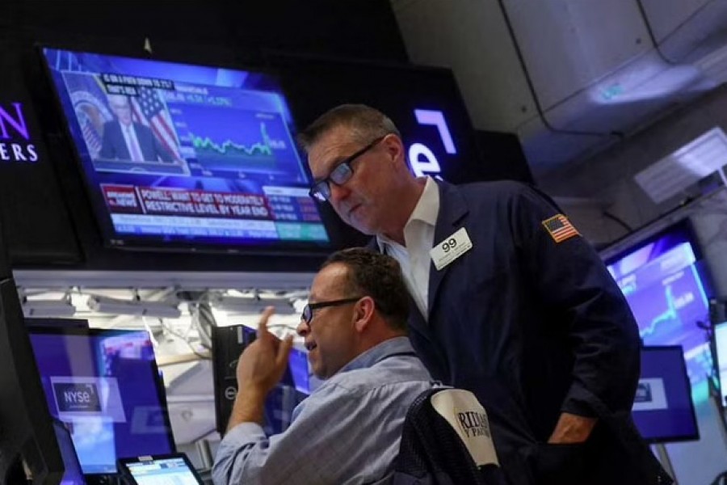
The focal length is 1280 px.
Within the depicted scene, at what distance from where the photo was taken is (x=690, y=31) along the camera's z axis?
5.79 metres

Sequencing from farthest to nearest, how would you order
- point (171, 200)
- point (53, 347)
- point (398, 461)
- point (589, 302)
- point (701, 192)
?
point (701, 192) → point (171, 200) → point (53, 347) → point (589, 302) → point (398, 461)

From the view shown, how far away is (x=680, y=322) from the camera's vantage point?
6129mm

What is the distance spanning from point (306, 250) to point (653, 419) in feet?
5.14

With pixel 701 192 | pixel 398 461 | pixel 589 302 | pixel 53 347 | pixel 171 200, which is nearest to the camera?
pixel 398 461

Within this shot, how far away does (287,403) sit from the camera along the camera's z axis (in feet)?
11.8

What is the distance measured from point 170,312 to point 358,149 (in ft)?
7.97

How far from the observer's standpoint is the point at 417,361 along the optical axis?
2.38m

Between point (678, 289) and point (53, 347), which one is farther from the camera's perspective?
point (678, 289)

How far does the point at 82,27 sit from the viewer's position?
5633 millimetres

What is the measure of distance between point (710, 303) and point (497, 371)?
3619 millimetres

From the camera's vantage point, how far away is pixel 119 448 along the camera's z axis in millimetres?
3121

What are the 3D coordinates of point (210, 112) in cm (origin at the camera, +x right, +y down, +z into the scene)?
(-63, -53, 526)

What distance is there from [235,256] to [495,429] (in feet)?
9.21

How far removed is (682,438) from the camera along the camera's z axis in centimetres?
527

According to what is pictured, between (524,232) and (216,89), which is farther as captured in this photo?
(216,89)

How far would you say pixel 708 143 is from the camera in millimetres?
6102

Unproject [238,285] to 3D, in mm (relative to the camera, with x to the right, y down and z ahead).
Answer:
(-508, 176, 5223)

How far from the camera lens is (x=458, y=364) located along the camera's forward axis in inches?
102

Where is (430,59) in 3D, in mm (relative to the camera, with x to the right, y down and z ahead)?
(364, -1001, 7020)

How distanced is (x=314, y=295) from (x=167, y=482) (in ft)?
1.77

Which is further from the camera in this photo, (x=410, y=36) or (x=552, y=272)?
(x=410, y=36)

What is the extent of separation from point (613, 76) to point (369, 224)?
3.62 meters
